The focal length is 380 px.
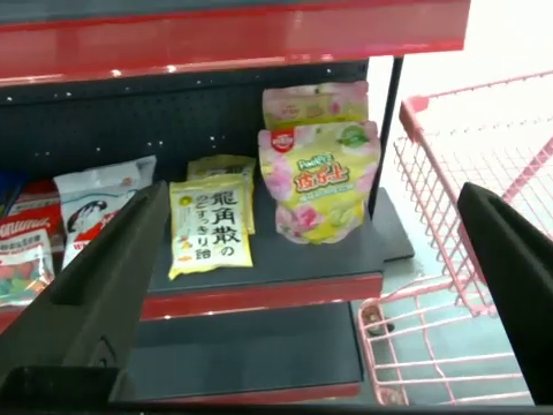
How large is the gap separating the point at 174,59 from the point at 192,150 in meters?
0.484

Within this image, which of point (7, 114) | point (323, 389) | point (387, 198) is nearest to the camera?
point (7, 114)

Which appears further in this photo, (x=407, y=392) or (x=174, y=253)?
(x=407, y=392)

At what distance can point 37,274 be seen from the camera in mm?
603

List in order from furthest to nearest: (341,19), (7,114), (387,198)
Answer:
(387,198) → (7,114) → (341,19)

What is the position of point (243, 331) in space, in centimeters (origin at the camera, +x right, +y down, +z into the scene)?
(-8.0, 30.7, 94.4)

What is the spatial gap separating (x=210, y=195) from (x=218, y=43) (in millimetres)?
421

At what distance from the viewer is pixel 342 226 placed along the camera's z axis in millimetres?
614

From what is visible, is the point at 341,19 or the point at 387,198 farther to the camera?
the point at 387,198

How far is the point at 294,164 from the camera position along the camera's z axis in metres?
0.542

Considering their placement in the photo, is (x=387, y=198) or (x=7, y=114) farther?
(x=387, y=198)

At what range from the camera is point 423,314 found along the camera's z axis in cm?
102.4

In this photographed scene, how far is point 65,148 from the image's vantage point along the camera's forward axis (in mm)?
730

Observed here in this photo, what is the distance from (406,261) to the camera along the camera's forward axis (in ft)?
3.875

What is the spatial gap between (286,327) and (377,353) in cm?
23.9

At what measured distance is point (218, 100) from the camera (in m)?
0.679

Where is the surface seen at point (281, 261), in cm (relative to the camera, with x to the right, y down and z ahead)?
(0.9, 8.8, 62.0)

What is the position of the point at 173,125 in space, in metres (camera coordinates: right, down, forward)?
(-0.190, -0.152, 0.709)

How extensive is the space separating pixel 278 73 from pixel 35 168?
51.4cm

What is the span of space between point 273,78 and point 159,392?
724mm

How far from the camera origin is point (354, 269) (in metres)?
0.603

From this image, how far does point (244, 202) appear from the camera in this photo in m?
0.668

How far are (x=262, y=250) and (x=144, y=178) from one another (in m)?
0.263
